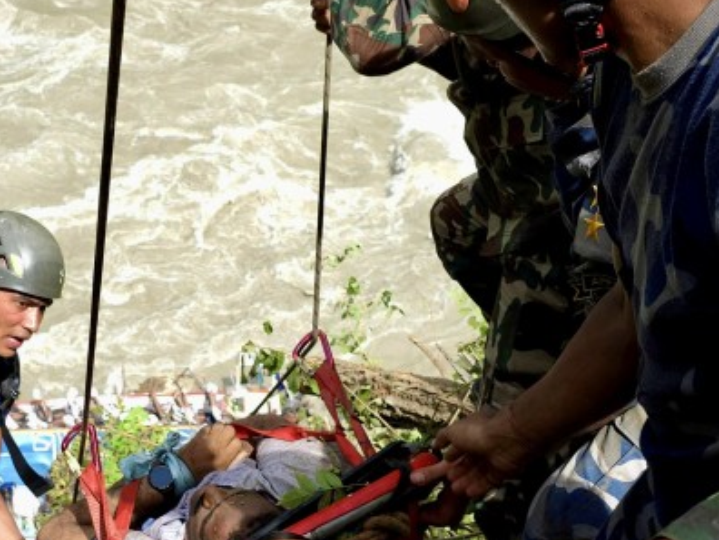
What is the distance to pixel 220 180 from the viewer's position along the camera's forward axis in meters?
14.8

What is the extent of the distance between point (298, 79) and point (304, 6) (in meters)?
1.61

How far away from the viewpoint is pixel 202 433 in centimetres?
479

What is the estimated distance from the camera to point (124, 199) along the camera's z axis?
14474mm

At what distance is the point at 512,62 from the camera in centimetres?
304

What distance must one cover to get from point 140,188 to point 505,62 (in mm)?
11955

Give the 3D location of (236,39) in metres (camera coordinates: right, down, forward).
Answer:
(-1.57, -2.95, 17.62)

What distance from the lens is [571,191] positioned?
3.47 metres

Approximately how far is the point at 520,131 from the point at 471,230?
883 millimetres

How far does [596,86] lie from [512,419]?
41.4 inches

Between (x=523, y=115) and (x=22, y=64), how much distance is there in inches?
554

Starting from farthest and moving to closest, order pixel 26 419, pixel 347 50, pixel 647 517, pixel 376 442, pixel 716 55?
pixel 26 419, pixel 376 442, pixel 347 50, pixel 647 517, pixel 716 55

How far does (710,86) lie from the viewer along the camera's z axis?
2106mm

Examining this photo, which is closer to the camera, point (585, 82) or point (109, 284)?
point (585, 82)

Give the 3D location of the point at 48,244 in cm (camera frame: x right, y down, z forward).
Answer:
(-123, -10, 538)

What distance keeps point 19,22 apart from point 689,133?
16937 millimetres

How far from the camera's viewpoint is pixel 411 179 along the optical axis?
14870 millimetres

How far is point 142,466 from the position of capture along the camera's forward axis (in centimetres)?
510

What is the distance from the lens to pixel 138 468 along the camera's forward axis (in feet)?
16.8

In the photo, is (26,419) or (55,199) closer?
(26,419)

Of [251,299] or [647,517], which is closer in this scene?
[647,517]

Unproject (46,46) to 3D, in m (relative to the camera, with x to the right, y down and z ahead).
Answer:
(-4.03, -2.88, 17.54)

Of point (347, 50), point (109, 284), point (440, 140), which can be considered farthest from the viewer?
point (440, 140)
